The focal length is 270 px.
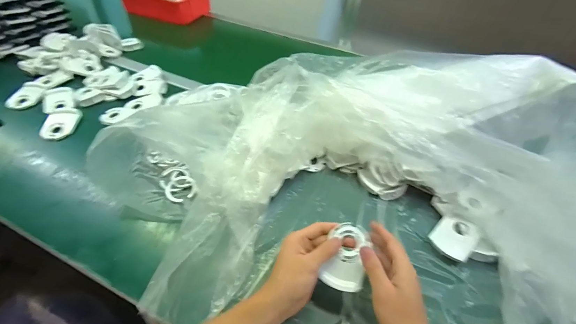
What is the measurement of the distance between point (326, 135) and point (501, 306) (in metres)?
0.357

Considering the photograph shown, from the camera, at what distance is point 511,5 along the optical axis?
5.728ft

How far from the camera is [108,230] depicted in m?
0.438

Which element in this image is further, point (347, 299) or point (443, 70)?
point (443, 70)

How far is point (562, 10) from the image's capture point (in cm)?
156.0

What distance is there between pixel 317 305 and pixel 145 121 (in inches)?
15.44

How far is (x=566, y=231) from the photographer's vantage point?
38.3cm

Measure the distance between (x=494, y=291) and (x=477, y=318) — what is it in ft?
0.177

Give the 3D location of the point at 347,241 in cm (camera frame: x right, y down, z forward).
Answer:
(8.1, 10.9, 36.6)

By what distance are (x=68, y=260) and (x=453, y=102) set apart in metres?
0.680

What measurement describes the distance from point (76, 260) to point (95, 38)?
716mm

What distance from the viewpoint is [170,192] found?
19.04 inches

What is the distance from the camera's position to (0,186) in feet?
1.618

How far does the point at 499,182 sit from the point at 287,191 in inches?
14.90

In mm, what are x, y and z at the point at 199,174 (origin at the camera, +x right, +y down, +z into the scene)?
(-148, 21, 451)

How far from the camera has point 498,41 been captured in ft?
6.094

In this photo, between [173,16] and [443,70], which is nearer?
[443,70]

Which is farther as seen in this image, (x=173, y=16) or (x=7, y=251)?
(x=7, y=251)

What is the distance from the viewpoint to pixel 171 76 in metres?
0.737

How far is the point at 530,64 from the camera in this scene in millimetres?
460

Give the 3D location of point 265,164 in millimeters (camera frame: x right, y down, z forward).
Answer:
(-38, 5, 454)

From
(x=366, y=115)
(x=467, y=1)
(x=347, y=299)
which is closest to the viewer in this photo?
(x=347, y=299)

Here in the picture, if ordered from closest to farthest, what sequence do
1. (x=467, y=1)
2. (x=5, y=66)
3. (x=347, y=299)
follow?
(x=347, y=299)
(x=5, y=66)
(x=467, y=1)
